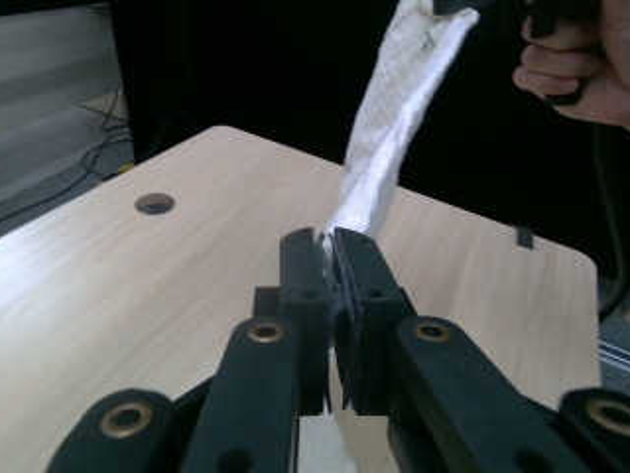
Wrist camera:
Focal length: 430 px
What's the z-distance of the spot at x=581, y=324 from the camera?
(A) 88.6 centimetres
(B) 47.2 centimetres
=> B
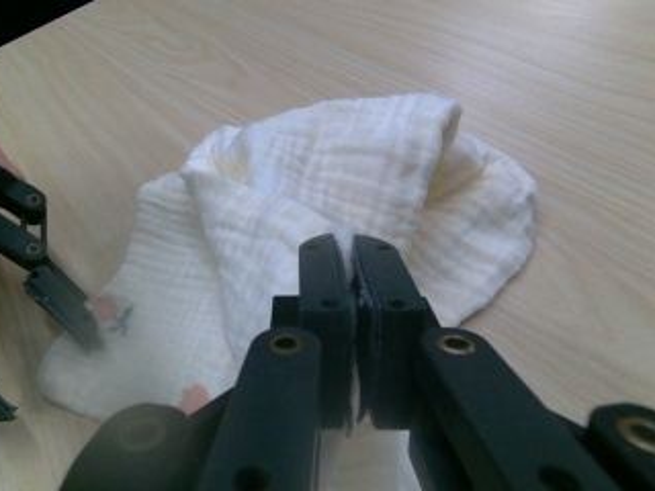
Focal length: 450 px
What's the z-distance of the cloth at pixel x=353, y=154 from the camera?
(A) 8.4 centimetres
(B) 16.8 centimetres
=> B
